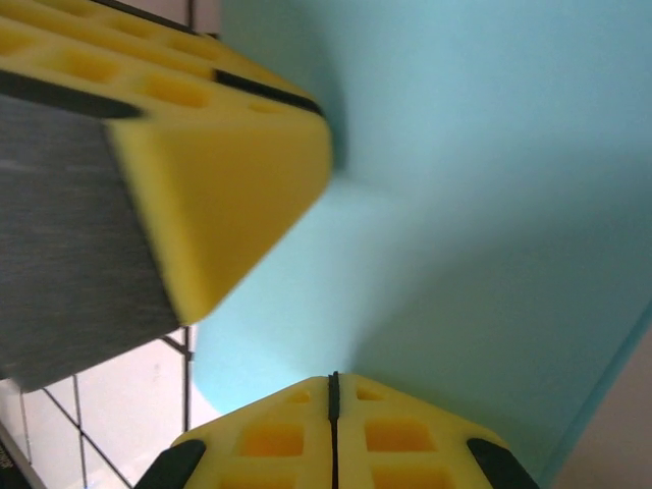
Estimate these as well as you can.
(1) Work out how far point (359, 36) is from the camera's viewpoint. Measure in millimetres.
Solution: Approximately 80 mm
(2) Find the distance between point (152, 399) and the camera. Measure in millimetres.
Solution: Approximately 165 mm
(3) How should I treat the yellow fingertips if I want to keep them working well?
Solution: Keep them clean and avoid cutting them
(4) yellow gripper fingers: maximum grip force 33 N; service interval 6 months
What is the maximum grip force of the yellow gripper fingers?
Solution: 33 N
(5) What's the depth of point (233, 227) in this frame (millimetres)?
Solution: Approximately 63 mm
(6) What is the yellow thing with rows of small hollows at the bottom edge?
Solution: A pair of gripper fingers
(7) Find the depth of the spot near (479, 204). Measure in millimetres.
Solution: Approximately 72 mm
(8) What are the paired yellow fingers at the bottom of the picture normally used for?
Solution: They are normally used for gripping and picking up objects.
